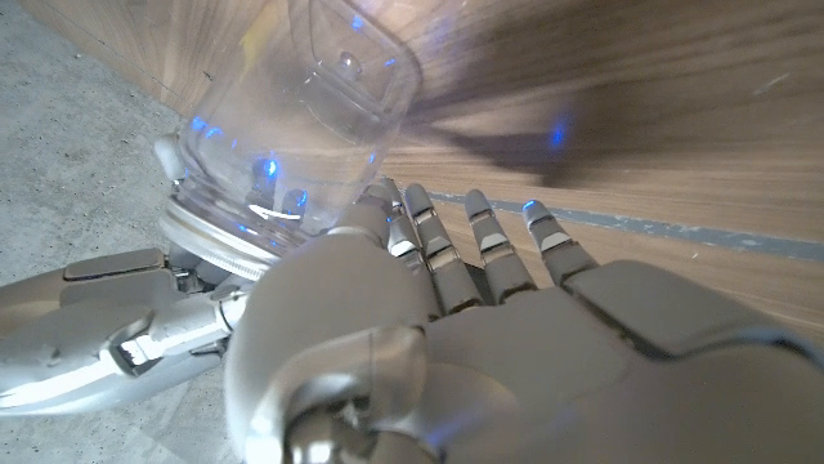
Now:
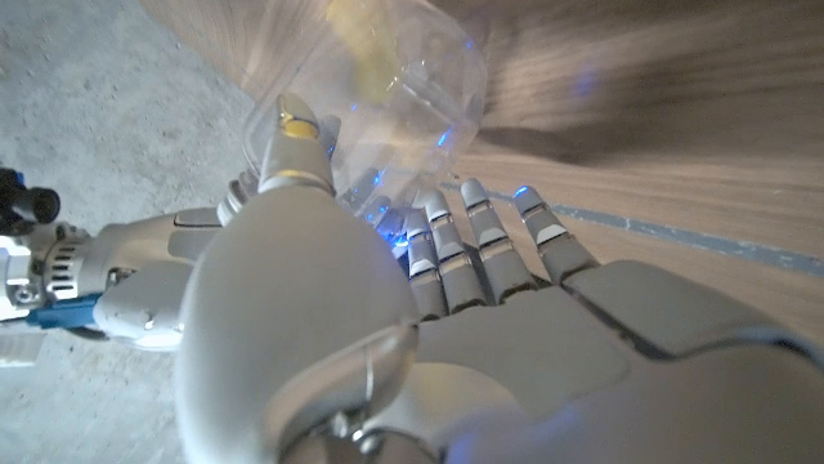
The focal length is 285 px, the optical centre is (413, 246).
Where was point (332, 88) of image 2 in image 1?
[233, 96]
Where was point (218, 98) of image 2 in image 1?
[133, 113]
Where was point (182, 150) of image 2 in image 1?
[91, 172]
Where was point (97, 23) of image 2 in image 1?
out of view
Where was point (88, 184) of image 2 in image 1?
out of view
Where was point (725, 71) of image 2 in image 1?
[571, 73]
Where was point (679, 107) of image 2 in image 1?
[548, 105]
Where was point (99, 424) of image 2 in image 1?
out of view
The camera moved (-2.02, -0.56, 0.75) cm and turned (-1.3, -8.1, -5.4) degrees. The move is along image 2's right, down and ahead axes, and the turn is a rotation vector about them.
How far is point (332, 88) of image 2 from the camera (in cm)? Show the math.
In image 1: (233, 96)
Lens distortion: small, but non-square pixels can throw off triangulation
Depth ≈ 13.4 cm
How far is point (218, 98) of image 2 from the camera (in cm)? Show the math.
In image 1: (133, 113)
Lens distortion: small, but non-square pixels can throw off triangulation
Depth ≈ 72.6 cm
